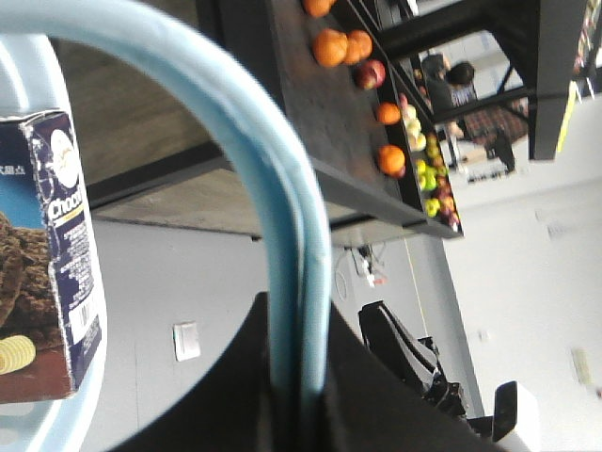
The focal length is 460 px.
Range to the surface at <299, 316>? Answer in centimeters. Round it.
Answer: 9
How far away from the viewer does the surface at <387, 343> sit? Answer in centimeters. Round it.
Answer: 40
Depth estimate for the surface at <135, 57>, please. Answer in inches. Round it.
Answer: 3
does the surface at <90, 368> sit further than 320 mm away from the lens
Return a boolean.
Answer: False
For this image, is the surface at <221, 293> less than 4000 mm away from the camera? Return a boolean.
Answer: True
